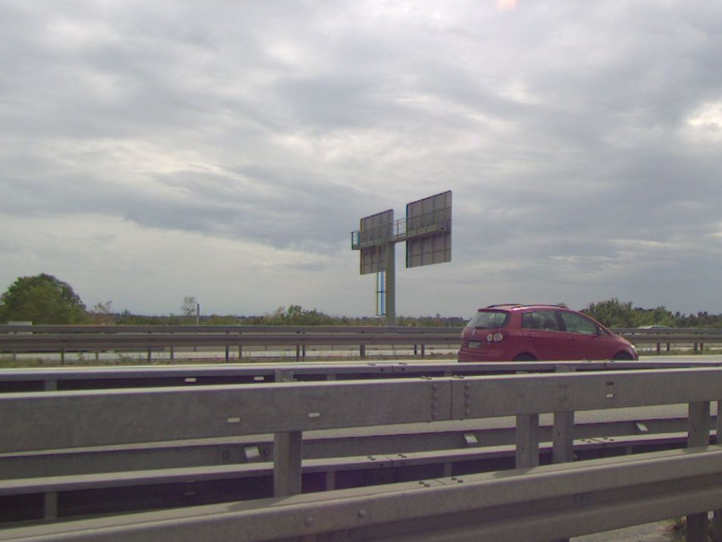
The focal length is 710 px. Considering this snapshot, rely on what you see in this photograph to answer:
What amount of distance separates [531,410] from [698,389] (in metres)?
1.24

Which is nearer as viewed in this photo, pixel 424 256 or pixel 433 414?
pixel 433 414

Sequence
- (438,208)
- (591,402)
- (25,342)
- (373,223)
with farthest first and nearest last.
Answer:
(373,223)
(438,208)
(25,342)
(591,402)

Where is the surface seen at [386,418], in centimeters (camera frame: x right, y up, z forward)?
(11, -62, 305)

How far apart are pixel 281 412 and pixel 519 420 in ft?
4.54

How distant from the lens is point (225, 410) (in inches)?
108

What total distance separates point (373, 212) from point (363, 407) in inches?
2005

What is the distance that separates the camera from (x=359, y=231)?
182 ft

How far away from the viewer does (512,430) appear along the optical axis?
3.59m

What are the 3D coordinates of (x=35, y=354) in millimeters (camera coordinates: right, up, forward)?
(-8623, -2136, 19515)

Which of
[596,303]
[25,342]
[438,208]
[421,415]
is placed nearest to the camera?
[421,415]

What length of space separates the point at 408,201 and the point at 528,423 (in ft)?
148

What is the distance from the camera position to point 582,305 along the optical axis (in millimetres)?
68270

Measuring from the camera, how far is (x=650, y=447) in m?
4.48

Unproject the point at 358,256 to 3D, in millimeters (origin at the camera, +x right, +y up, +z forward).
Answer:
(-67, 1045, 55886)

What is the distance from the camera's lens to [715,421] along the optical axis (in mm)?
4364

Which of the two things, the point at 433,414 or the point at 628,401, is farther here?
the point at 628,401

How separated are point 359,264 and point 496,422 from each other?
51.4 meters

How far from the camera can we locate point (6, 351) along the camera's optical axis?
1954 centimetres

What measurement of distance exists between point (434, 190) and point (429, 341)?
109 feet

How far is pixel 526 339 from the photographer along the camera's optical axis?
13.8m

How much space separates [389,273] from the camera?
4966 centimetres

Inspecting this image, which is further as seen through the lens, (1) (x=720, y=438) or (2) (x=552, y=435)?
(1) (x=720, y=438)
